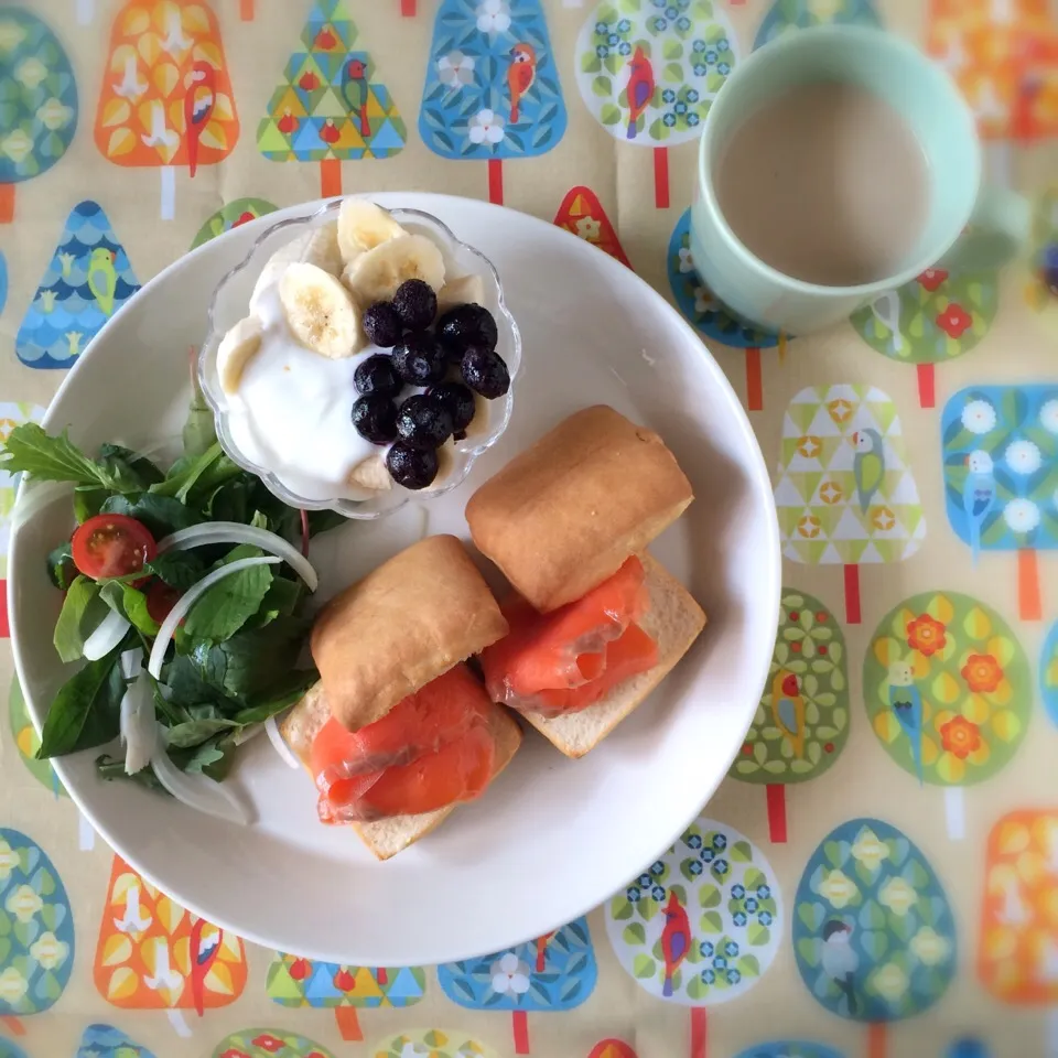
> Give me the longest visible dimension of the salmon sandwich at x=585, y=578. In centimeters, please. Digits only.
11.0
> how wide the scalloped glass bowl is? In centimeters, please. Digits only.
9.8
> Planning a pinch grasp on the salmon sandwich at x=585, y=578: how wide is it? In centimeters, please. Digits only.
7.0
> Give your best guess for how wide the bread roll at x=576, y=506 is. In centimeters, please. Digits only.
6.5
